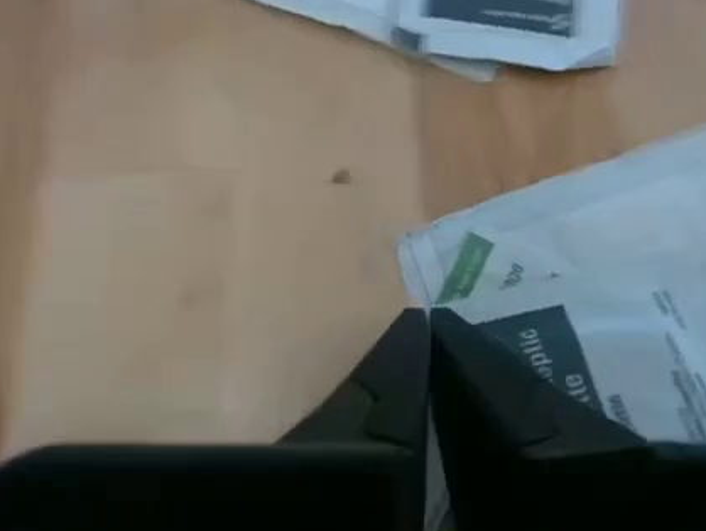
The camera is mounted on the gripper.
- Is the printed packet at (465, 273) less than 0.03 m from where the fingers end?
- yes
